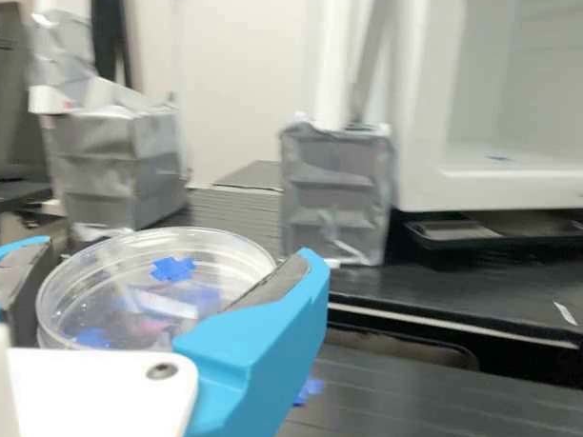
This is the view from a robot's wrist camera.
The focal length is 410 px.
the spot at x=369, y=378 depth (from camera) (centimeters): 23
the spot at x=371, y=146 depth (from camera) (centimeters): 32
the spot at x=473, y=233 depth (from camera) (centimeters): 36
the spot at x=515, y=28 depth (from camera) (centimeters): 64
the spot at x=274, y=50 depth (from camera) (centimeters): 115
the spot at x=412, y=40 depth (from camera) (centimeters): 33
